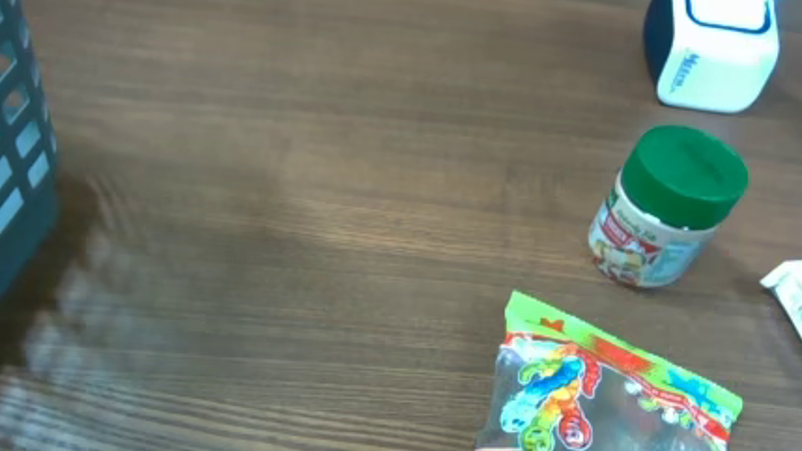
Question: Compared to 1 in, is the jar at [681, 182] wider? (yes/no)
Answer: Yes.

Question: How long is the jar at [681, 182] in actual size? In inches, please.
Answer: 4.0 in.

